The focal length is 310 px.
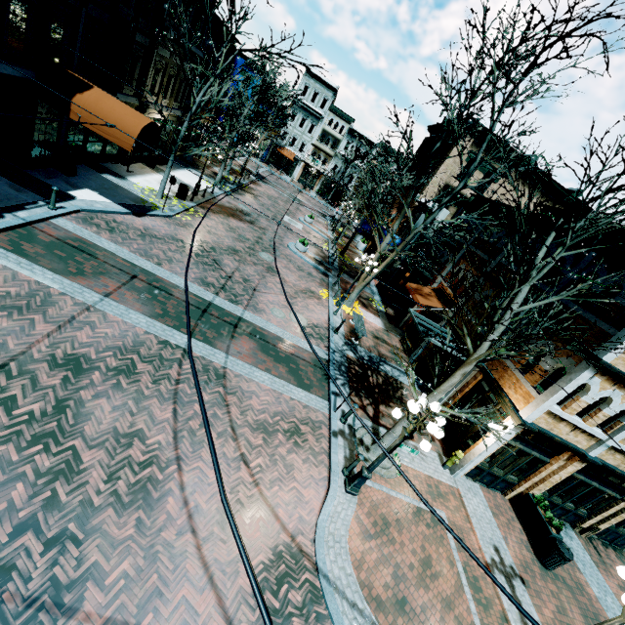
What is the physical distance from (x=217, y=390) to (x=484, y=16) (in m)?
18.5

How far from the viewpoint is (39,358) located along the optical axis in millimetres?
7219

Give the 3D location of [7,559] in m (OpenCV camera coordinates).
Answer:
(-4.55, 3.68, 4.66)

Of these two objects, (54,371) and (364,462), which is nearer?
(54,371)

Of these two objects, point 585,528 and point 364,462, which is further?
point 585,528

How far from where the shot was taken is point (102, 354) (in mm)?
8148

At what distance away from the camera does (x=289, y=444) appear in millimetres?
8977

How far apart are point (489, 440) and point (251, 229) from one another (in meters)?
18.5

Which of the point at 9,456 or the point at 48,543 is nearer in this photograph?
the point at 48,543

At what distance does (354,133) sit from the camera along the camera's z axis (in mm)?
48375

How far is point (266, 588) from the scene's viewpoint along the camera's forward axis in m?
6.04

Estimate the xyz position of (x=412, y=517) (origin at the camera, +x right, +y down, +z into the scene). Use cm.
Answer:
(291, 595, 909)

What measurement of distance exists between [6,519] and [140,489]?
1.92 metres

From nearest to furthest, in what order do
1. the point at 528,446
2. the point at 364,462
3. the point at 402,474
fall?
the point at 402,474 < the point at 364,462 < the point at 528,446

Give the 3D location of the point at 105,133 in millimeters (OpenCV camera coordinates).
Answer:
(-7756, -6729, 11734)

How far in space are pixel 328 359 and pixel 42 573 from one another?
1031 centimetres

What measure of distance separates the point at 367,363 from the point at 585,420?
313 inches

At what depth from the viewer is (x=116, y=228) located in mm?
13219

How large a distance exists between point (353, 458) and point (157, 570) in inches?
228

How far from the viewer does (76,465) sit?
6.00 metres

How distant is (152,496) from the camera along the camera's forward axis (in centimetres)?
625

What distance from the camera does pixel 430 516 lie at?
9.47 metres

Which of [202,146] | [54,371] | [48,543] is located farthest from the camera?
[202,146]
